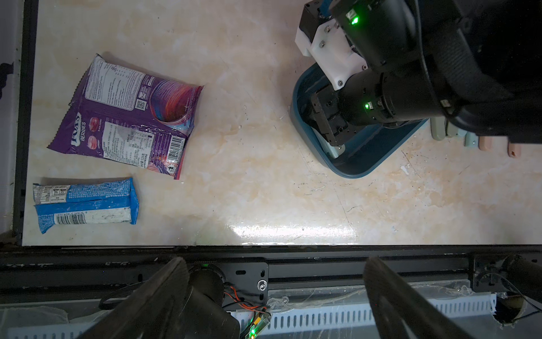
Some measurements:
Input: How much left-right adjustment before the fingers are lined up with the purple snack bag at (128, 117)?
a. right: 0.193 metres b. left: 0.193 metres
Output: b.
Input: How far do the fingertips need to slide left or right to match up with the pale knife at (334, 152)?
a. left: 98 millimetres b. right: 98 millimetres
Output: b.
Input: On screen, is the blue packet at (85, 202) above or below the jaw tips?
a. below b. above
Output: b.
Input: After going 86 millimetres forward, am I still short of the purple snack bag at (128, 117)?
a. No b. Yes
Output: b.
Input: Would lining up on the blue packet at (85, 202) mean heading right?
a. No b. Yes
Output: a.
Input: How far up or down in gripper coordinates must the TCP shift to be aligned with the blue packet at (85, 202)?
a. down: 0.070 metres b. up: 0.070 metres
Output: a.
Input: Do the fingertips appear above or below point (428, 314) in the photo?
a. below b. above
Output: b.
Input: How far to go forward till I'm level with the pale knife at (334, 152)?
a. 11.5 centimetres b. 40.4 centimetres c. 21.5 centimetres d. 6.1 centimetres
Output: c.
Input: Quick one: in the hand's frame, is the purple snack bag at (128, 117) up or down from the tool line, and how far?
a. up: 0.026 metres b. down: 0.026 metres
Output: a.
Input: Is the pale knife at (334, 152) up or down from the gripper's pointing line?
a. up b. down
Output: b.
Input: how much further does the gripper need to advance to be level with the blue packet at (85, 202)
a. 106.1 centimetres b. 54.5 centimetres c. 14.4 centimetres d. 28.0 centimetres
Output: c.
